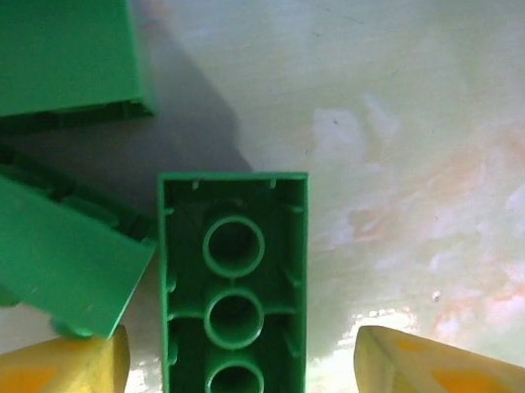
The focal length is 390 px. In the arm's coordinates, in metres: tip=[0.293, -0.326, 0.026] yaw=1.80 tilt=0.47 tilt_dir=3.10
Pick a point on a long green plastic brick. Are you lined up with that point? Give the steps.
Long green plastic brick: pixel (234, 333)
Where the gripper would land: (240, 320)
Offset right in the image ≈ -0.003 m
Offset up in the image ≈ 0.000 m
Image right, in the arm's axes = (cos(yaw), sin(yaw)) = (cos(1.80), sin(1.80)) = (-0.227, 0.974)
Image up, in the arm's axes = (-sin(yaw), cos(yaw)) = (-0.974, -0.227)
Move = offset right × image right + offset up × image up = -0.003 × (-0.227, 0.974) + 0.000 × (-0.974, -0.227) = (0.001, -0.003) m
Target = tip + move = (0.293, -0.326) + (0.001, -0.003) = (0.294, -0.329) m
Distance to move = √(0.001² + (-0.003)²) = 0.003 m
Lined up (within 0.02 m)? 0.003 < 0.02, so yes
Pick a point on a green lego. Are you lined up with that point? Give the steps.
Green lego: pixel (15, 61)
Where the gripper would land: (240, 320)
Offset right in the image ≈ -0.042 m
Offset up in the image ≈ 0.054 m
Image right, in the arm's axes = (cos(yaw), sin(yaw)) = (cos(1.80), sin(1.80)) = (-0.227, 0.974)
Image up, in the arm's axes = (-sin(yaw), cos(yaw)) = (-0.974, -0.227)
Move = offset right × image right + offset up × image up = -0.042 × (-0.227, 0.974) + 0.054 × (-0.974, -0.227) = (-0.043, -0.053) m
Target = tip + move = (0.293, -0.326) + (-0.043, -0.053) = (0.250, -0.379) m
Distance to move = √((-0.043)² + (-0.053)²) = 0.068 m
Lined up (within 0.02 m)? 0.068 ≥ 0.02, so no
